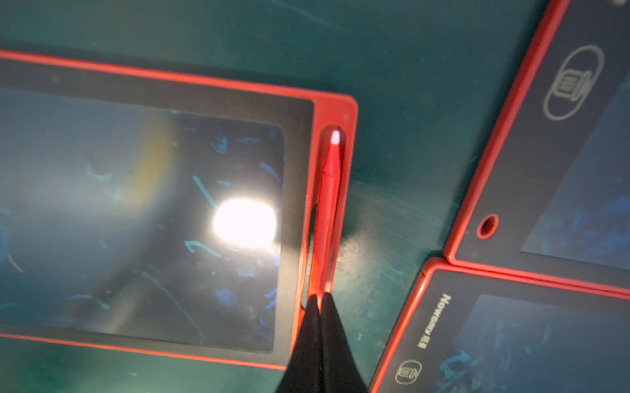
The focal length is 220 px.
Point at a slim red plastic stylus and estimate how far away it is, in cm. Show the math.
Location: (328, 204)
Edges: (317, 297), (336, 130)
Size in pixels = √((336 - 317)² + (297 - 130)²) = 168 px
True size ≈ 6.6 cm
Depth = focal length × true size / size in pixels = 220 × 6.6 / 168 = 8.6 cm
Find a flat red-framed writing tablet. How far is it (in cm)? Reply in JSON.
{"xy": [102, 204], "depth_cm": 9.7}
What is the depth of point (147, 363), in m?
0.137
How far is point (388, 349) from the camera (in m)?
0.126
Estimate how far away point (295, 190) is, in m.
0.090
